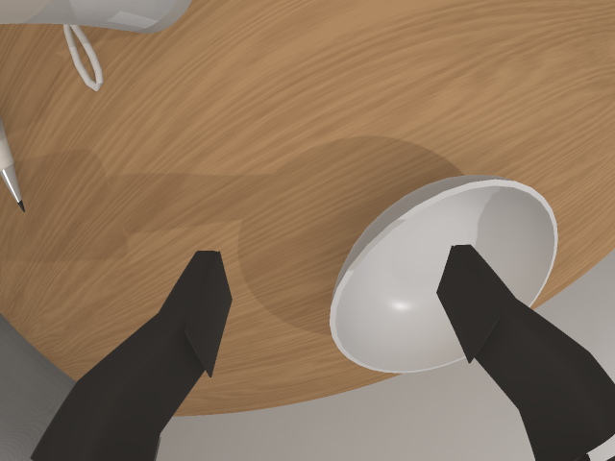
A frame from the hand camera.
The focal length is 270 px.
Q1. For this image, determine the depth of the bowl near x=413, y=259. Answer in m. Return JSON.
A1. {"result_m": 0.178}

Q2. Does the gap between the lens and pixel x=458, y=423 exceed 0.5 meters? Return JSON.
A2. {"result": false}

Q3. What's the depth to pixel x=366, y=362 in m? Return JSON.
A3. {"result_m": 0.163}

Q4. If I'm looking through this camera, how far away is pixel x=97, y=109 in m? Return JSON.
A4. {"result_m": 0.120}

